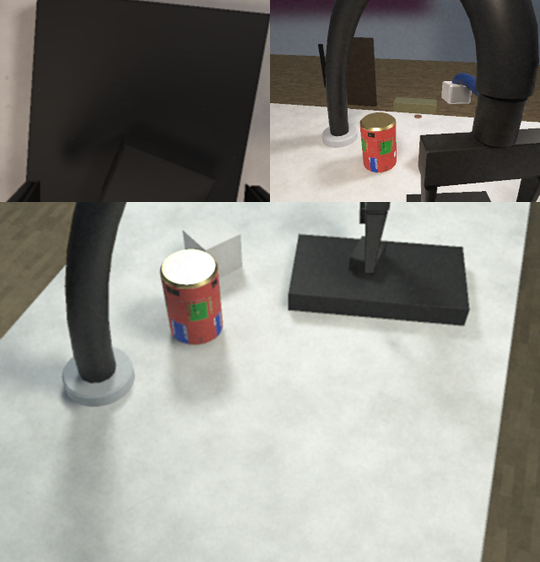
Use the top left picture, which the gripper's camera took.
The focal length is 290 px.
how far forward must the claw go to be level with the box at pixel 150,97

approximately 3.4 centimetres

